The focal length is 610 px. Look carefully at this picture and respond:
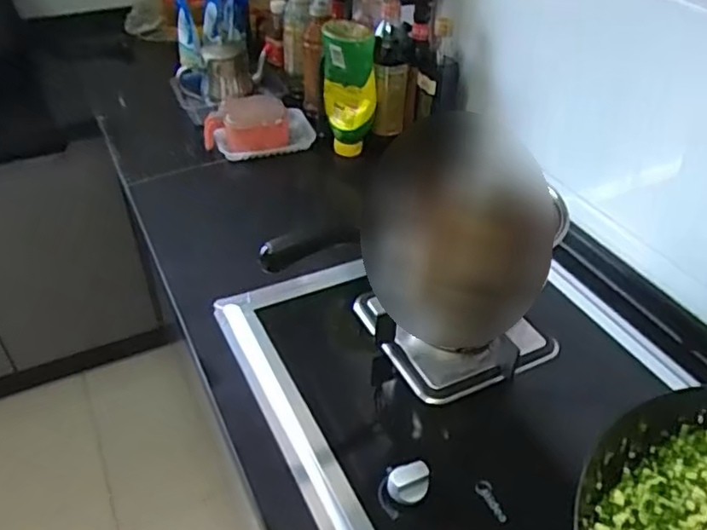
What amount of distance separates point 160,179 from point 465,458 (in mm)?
732

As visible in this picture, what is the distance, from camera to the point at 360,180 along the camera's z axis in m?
1.205

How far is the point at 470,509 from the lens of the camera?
877 millimetres

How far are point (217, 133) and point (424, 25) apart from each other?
1.416ft

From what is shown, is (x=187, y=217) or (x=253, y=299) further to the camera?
(x=187, y=217)

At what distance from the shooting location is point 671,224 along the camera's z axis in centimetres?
82.3

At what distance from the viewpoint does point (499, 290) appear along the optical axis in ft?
2.333

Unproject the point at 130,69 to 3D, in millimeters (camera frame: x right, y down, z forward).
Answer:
(-541, -476, 1487)

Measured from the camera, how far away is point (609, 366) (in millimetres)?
830

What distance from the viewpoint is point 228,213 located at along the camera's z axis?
4.161ft

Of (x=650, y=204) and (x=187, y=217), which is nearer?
(x=650, y=204)

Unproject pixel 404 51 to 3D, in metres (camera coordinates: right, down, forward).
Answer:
(0.090, -0.376, 1.077)

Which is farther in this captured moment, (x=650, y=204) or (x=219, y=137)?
(x=219, y=137)

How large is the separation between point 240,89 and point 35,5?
2.376ft

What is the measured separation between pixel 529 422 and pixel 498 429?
4.5 centimetres

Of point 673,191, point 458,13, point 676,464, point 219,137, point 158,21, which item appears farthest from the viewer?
point 158,21

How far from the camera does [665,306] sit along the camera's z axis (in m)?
0.831

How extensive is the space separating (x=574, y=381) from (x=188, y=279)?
30.45 inches

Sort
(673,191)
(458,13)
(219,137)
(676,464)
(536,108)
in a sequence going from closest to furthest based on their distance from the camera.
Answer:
(676,464) → (673,191) → (536,108) → (458,13) → (219,137)

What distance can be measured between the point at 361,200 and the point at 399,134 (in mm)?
155

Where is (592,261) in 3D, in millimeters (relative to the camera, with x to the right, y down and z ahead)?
(353, -6, 905)

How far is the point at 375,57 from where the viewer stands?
1.063 metres

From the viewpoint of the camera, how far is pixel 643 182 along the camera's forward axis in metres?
0.843
